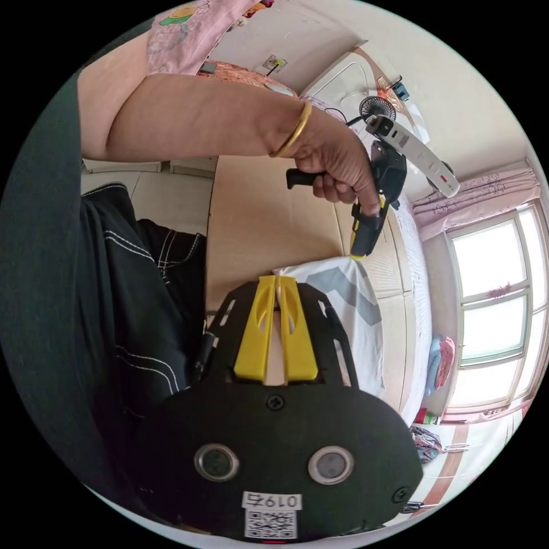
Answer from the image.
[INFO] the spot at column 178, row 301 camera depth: 18.4 centimetres.
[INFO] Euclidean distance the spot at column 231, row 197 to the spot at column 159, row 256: 14.4 centimetres.
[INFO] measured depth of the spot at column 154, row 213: 77.2 centimetres.
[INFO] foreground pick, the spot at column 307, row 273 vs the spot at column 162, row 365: The spot at column 162, row 365.
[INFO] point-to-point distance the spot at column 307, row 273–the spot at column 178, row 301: 19.4 centimetres.
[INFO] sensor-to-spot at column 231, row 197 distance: 23.5 centimetres.
